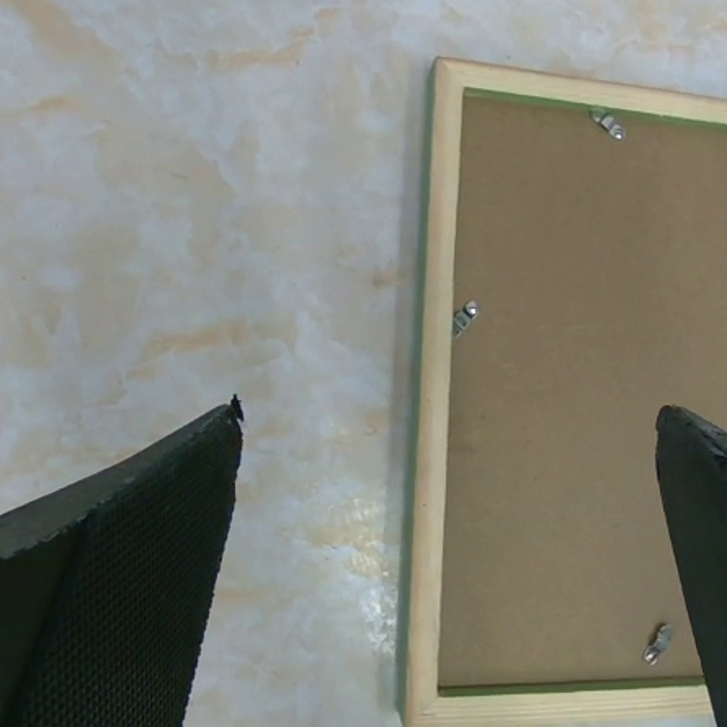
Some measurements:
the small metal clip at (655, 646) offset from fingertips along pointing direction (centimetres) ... 3.6
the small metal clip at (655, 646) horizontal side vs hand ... right
